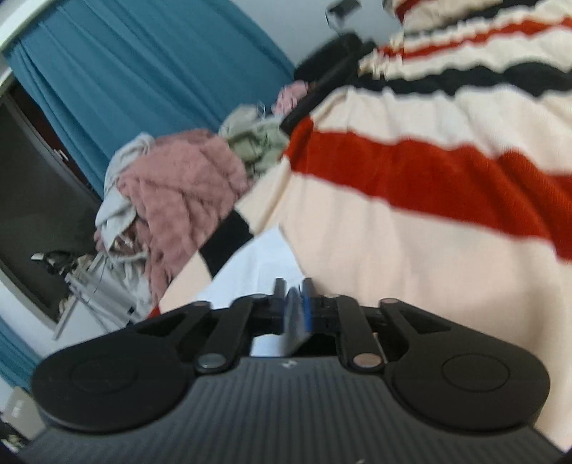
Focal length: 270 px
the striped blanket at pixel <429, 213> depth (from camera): 17.5 cm.
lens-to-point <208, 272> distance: 33.2 cm.
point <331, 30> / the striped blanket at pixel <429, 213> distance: 136.0 cm.
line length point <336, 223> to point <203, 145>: 83.6 cm.
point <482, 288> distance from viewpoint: 11.1 cm.
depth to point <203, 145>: 93.3 cm.
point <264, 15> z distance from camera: 125.1 cm.
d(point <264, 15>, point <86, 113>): 118.4 cm.
